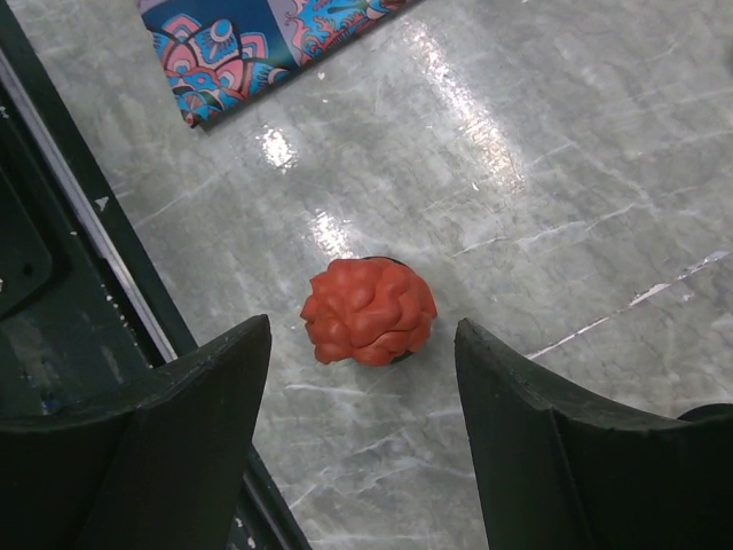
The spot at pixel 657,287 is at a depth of 17.3 cm.
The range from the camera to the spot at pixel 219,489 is 10.4 cm.
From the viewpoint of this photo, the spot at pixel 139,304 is 22.2 cm away.
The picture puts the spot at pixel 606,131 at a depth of 17.5 cm.
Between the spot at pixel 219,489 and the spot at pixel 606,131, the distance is 18.0 cm.
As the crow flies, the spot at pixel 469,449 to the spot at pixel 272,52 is 19.1 cm.
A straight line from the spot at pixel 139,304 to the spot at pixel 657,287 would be 23.3 cm long.
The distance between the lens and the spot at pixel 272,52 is 19.4 cm.
